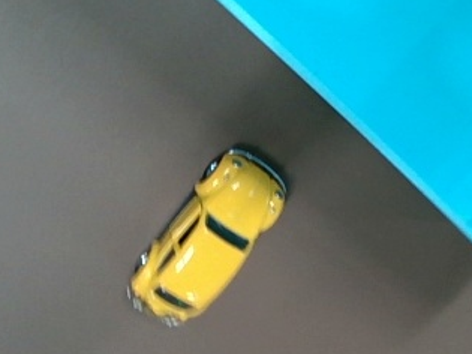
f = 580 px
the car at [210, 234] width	5 centimeters
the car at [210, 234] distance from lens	33 centimeters
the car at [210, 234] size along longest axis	11 centimeters
